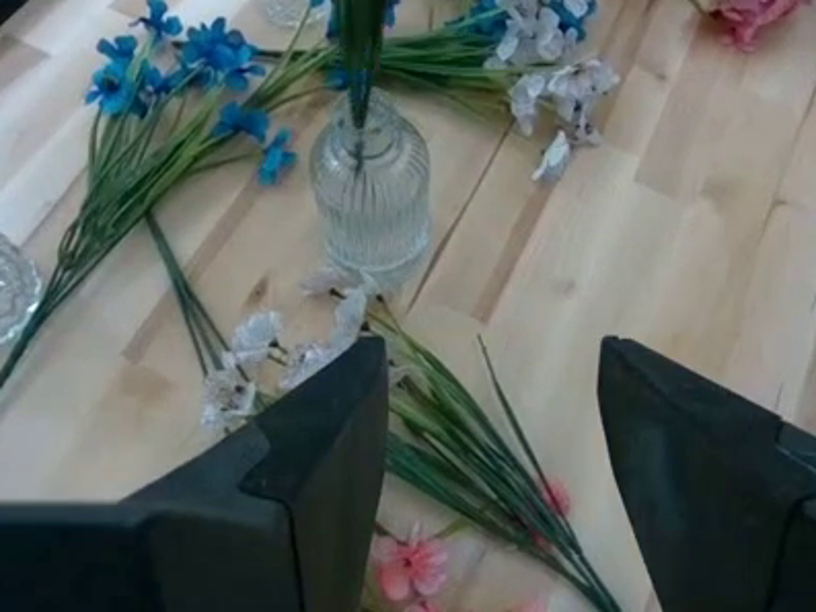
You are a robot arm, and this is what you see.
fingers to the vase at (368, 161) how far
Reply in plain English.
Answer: Straight-line range from the fingertips to the vase at (368, 161): 217 millimeters.
